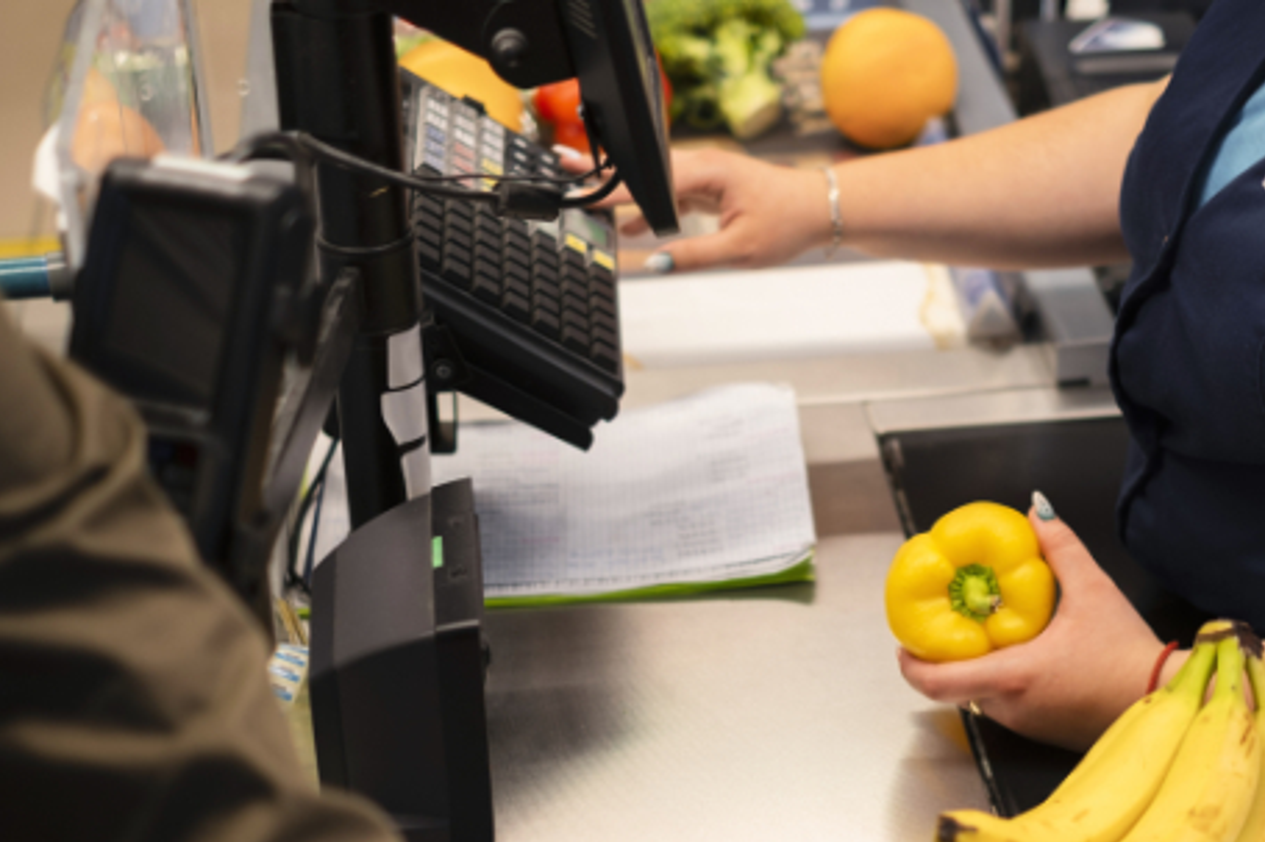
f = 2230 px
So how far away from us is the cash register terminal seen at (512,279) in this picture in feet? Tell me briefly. Looking through the camera, the cash register terminal seen at (512,279) is about 4.1 ft away.
